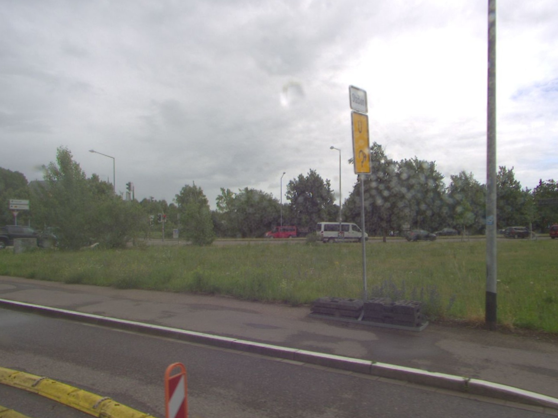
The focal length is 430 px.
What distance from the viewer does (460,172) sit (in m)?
77.4

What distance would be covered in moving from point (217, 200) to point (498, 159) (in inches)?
2623

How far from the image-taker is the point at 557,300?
276 inches

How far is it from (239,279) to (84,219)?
19.3 m

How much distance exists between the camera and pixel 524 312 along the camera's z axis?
21.8ft

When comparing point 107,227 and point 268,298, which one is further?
point 107,227

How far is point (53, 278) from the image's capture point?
1254 cm

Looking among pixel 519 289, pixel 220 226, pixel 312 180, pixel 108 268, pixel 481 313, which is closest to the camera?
pixel 481 313

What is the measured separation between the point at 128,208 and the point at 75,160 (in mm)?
4112

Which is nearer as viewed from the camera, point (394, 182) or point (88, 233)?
point (88, 233)

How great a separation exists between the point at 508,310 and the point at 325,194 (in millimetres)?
62954

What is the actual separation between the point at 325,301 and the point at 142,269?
818 centimetres

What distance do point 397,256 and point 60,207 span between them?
19.1m

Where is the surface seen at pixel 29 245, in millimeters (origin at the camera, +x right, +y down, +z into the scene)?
(-13597, 1970, 23953)

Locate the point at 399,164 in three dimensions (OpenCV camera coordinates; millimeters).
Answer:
(12993, -4630, 45438)

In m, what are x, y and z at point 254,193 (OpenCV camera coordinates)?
(-4.05, -2.47, 73.43)

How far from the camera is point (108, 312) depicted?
775cm

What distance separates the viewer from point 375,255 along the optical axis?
23.4 metres

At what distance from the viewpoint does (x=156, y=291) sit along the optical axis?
992 centimetres

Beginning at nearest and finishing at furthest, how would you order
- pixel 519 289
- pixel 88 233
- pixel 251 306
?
pixel 251 306 < pixel 519 289 < pixel 88 233

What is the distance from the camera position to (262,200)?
224 feet

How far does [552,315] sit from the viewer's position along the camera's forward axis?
6.37 m
